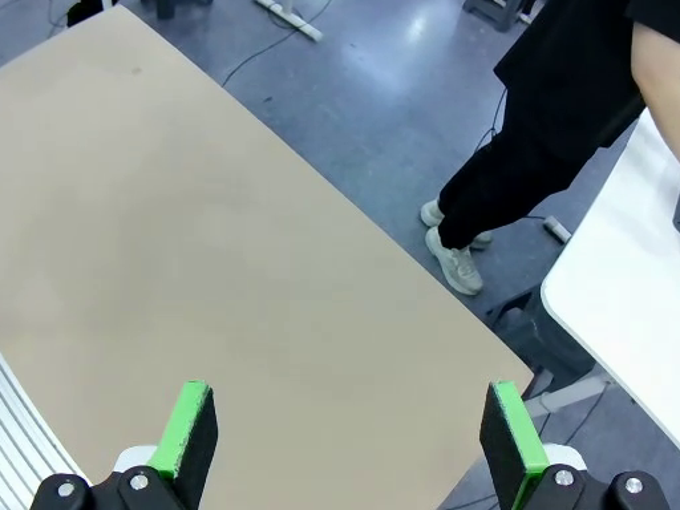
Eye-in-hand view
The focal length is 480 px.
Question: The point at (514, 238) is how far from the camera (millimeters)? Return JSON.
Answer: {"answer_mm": 2002}

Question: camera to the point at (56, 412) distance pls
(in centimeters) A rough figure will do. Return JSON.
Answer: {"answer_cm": 57}

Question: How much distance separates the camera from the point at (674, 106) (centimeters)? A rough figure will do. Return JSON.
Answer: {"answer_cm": 74}

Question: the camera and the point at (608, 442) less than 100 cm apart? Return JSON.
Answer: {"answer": false}

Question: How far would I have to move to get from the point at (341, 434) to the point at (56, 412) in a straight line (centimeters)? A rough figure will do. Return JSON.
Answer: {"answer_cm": 41}

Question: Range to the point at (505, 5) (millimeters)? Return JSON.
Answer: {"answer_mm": 2679}

